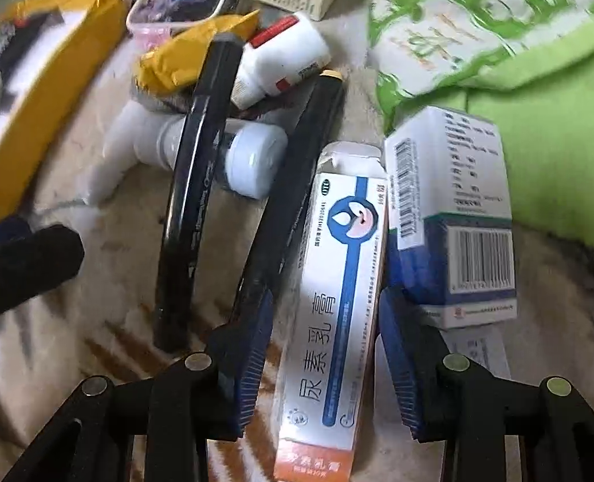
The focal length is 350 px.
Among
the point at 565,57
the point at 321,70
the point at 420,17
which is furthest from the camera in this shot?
the point at 321,70

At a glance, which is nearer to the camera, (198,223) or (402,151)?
(402,151)

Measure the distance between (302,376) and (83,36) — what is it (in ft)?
0.862

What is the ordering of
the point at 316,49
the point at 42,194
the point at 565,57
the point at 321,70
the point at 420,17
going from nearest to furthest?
the point at 565,57 → the point at 420,17 → the point at 316,49 → the point at 321,70 → the point at 42,194

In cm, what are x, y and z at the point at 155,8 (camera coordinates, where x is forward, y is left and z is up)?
(18.3, 9.8, 15.1)

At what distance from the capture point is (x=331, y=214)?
0.137 metres

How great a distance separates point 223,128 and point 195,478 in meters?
0.127

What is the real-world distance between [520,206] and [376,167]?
68mm

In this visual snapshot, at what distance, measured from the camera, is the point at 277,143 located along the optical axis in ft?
0.495

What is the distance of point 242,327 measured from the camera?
0.321ft

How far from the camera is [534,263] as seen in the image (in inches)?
5.22

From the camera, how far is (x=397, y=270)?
124mm

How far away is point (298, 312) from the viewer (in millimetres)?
131

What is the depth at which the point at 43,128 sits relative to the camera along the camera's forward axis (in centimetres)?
19.6

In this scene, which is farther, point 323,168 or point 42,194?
point 42,194

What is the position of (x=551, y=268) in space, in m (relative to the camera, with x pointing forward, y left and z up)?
(0.130, -0.115, -0.015)

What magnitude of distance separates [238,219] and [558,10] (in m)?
0.179

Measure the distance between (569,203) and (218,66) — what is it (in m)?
0.163

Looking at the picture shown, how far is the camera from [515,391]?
0.224 feet

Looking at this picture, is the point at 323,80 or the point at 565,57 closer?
the point at 565,57

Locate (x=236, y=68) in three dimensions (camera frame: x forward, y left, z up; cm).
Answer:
(13.4, 2.7, 7.2)

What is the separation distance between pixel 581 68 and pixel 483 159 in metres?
0.070

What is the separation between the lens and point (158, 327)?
0.152m
